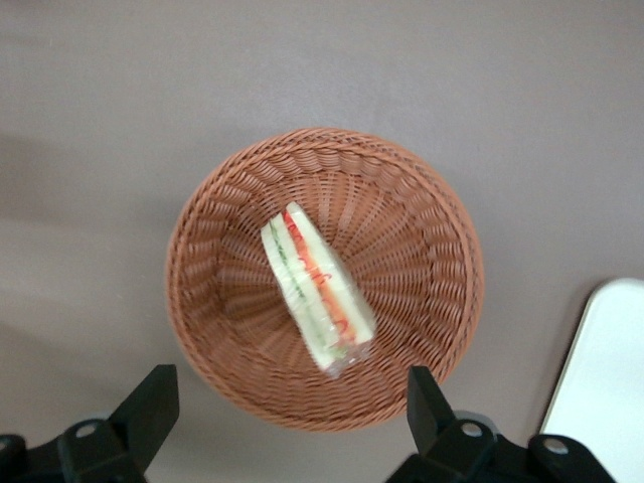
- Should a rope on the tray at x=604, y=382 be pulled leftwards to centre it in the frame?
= yes
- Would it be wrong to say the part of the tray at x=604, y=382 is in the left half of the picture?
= yes
